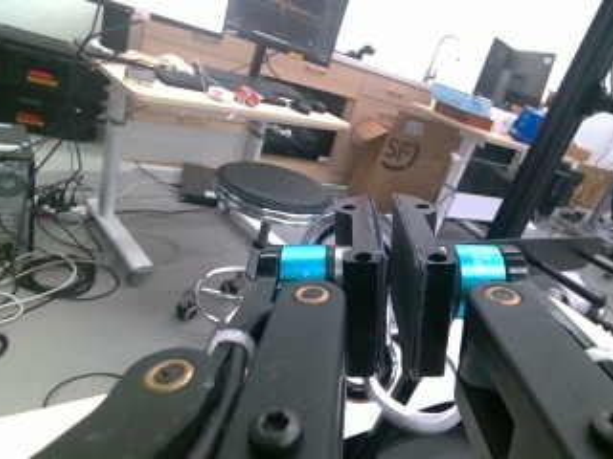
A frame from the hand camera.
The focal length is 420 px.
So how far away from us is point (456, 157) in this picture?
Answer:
Approximately 2.136 m
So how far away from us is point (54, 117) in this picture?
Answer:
Approximately 2.218 m
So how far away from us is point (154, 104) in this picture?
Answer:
Approximately 1.092 m
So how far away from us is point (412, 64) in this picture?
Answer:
Approximately 2.987 m
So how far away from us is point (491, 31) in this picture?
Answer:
Approximately 3.066 m
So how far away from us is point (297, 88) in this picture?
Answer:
Approximately 2.397 m
